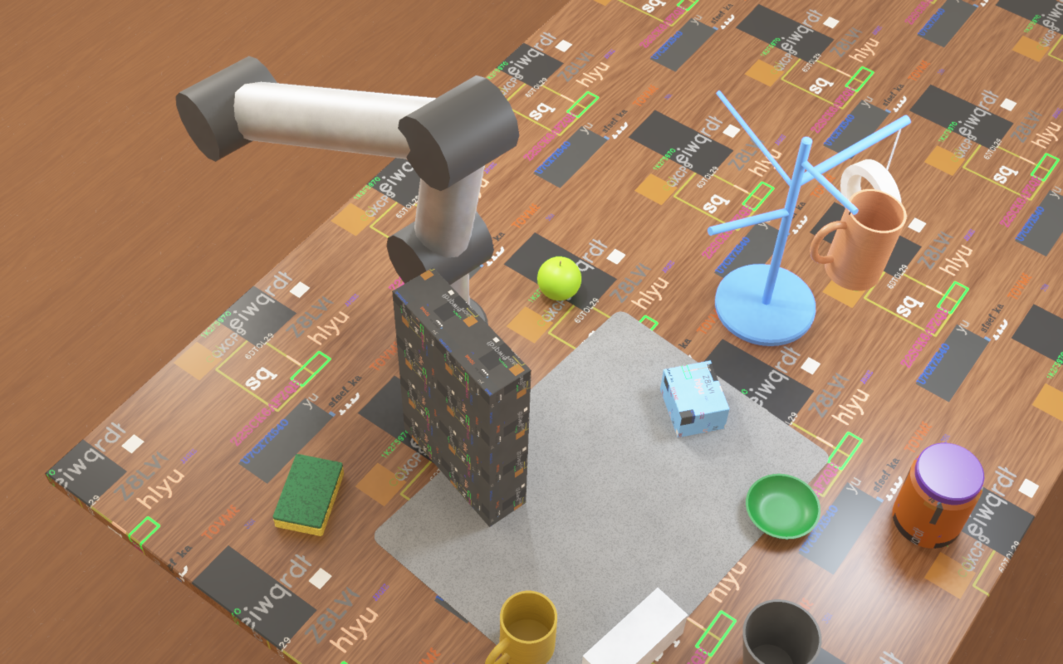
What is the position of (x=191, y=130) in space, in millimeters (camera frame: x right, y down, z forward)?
(-426, -253, 1752)

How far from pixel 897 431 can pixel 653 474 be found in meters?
0.34

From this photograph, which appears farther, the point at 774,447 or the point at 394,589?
the point at 774,447

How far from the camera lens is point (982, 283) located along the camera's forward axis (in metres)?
2.05

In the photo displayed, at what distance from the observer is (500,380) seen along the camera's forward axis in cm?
156.3

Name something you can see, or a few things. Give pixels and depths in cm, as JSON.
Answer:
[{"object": "sponge", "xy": [308, 495], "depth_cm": 178.3}, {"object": "box", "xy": [463, 395], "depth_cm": 161.7}]

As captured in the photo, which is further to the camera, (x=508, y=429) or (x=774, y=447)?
(x=774, y=447)

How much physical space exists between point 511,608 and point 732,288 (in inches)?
24.15

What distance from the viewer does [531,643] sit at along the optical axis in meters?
1.61

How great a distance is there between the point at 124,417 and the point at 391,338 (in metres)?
0.38

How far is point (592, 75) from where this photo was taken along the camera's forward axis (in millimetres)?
2303

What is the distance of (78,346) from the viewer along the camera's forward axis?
273.3cm

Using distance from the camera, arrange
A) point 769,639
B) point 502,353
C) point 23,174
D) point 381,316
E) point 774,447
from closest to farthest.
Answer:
point 502,353, point 769,639, point 774,447, point 381,316, point 23,174

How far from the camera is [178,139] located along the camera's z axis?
307.8cm

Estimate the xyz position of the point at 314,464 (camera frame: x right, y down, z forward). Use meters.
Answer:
(-0.282, 0.172, 1.811)

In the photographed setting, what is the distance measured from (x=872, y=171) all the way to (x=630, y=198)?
392 mm

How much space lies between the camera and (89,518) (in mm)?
2506

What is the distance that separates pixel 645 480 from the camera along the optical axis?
1.84 metres
